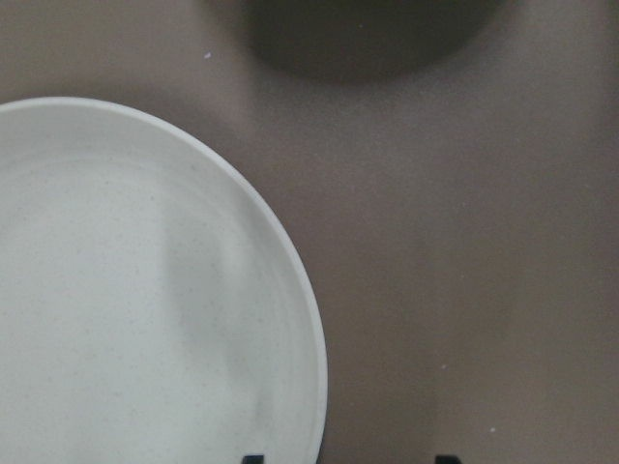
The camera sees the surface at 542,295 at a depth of 17.2 cm.
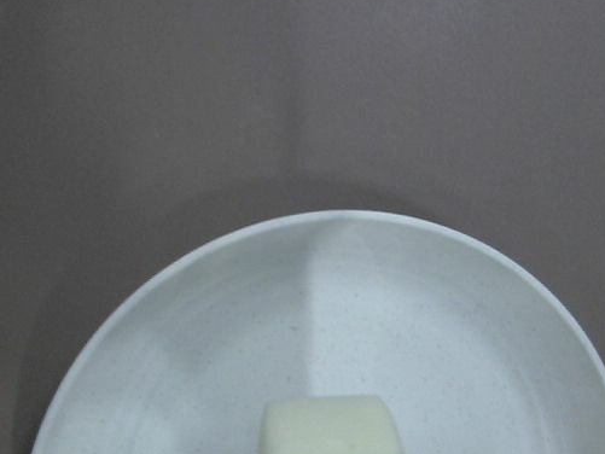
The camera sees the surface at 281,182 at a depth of 21.1 cm.
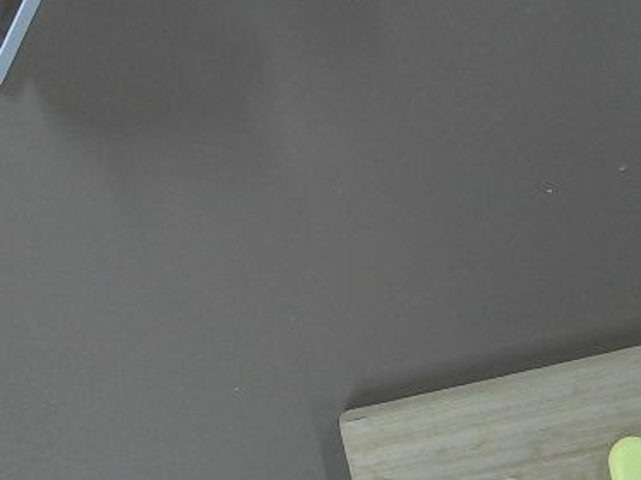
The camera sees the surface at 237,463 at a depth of 40.0 cm.
